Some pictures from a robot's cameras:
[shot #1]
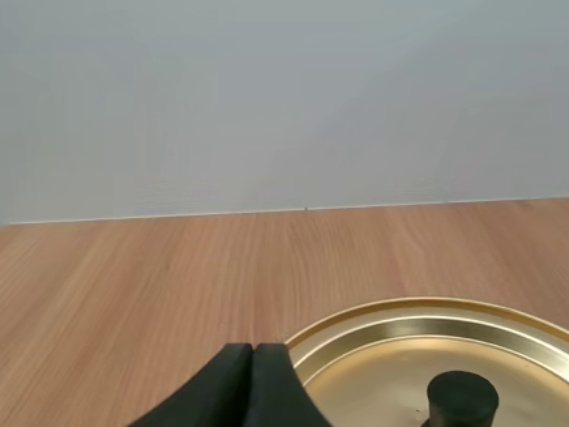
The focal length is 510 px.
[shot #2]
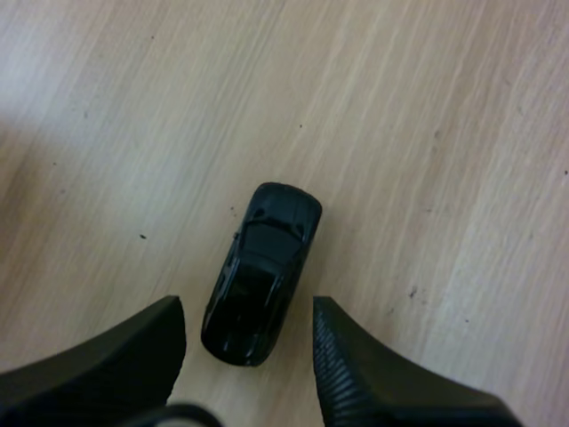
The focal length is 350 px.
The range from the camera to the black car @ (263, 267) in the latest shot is 4.8 inches.
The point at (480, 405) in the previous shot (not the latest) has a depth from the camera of 6.3 inches.
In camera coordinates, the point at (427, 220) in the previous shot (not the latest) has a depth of 18.2 inches.
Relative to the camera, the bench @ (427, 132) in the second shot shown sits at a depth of 5.6 inches.
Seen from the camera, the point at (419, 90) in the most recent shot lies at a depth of 5.7 inches.
